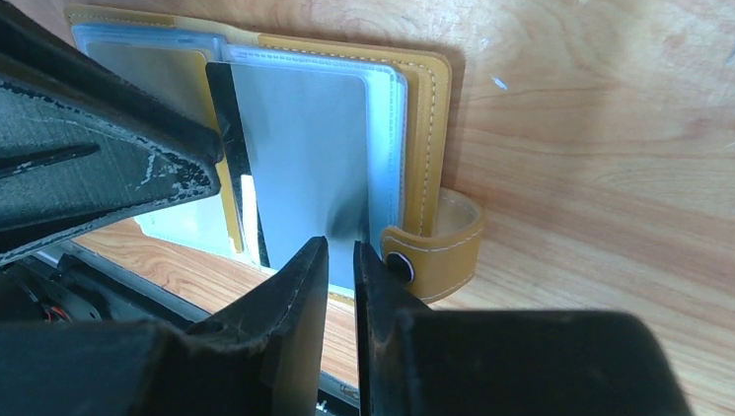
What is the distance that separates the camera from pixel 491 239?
0.131 metres

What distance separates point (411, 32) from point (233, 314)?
0.082 meters

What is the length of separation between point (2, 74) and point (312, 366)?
0.106 meters

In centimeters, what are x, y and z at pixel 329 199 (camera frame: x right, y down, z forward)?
(-1.3, -0.3, 14.2)

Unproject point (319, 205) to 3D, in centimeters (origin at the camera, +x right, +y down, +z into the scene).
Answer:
(-1.7, -0.1, 14.5)

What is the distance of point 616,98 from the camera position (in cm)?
9.7

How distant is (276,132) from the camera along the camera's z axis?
0.447 feet

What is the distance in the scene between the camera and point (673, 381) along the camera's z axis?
0.032m

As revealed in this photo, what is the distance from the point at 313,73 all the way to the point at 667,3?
3.29 inches

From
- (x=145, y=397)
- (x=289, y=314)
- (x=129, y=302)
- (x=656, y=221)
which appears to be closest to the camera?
(x=145, y=397)

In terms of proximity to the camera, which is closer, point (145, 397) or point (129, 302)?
point (145, 397)

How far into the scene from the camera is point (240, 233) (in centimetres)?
17.1

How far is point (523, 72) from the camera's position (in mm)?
103

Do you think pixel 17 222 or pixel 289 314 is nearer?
pixel 289 314

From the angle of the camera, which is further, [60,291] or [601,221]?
[60,291]

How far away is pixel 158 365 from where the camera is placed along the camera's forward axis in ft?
0.115

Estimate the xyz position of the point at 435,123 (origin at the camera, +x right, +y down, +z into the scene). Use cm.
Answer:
(1.8, -2.3, 11.5)

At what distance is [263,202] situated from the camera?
0.155m

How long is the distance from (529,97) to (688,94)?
3.2 centimetres

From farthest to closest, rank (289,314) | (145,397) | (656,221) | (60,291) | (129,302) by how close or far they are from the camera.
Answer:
1. (60,291)
2. (129,302)
3. (656,221)
4. (289,314)
5. (145,397)

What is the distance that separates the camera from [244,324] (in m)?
0.077
